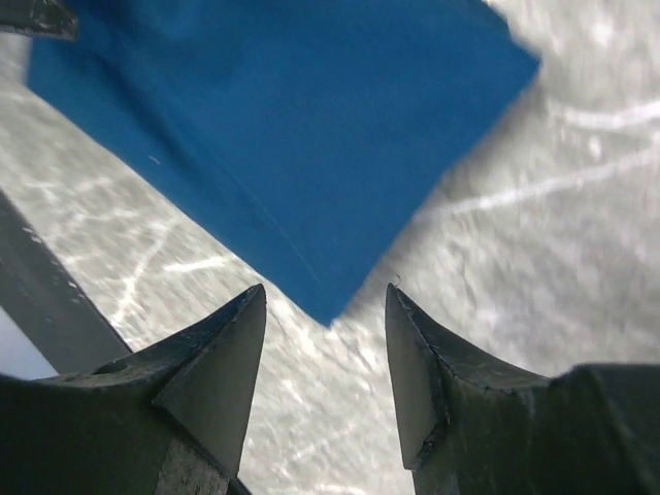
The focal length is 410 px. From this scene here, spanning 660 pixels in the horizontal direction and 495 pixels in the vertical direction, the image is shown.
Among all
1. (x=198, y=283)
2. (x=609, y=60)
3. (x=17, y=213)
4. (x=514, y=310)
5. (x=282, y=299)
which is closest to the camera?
(x=609, y=60)

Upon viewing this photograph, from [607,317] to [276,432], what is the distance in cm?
26.5

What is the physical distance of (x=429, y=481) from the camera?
0.080 m

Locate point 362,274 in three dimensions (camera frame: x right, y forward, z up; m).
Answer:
(0.014, 0.231, -0.017)

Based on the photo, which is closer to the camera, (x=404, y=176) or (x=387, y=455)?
(x=404, y=176)

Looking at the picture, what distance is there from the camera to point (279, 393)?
0.326m

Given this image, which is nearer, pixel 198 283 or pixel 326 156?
pixel 326 156

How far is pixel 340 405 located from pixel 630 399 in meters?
0.297

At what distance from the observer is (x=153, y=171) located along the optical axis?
26.1cm

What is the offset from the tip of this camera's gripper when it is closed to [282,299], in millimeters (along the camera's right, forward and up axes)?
(-35, 143, -21)

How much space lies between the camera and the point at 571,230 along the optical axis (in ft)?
0.687

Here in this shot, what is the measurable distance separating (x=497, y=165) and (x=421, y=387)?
0.161 meters

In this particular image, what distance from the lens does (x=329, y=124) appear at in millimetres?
212

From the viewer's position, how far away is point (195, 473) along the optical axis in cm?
8.0

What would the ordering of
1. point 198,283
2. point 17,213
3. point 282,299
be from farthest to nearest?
point 17,213
point 198,283
point 282,299

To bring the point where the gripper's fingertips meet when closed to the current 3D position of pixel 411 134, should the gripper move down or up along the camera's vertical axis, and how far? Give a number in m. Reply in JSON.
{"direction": "up", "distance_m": 0.073}

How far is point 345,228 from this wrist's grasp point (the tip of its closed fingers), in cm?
8.3

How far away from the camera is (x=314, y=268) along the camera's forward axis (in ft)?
0.801

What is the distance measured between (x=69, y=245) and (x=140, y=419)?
0.367 meters

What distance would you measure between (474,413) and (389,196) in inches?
6.58

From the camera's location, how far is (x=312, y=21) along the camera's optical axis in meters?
0.200

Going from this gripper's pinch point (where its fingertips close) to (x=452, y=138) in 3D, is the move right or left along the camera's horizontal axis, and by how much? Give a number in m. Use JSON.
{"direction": "right", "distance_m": 0.060}

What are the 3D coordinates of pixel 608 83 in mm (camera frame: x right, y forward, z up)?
(124, 183, 74)

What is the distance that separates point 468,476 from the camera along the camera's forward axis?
0.061 meters

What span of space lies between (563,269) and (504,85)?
0.105 metres

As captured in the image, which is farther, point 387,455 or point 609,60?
point 387,455

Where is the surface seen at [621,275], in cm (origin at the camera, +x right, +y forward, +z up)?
(14.7, 20.8, -1.6)
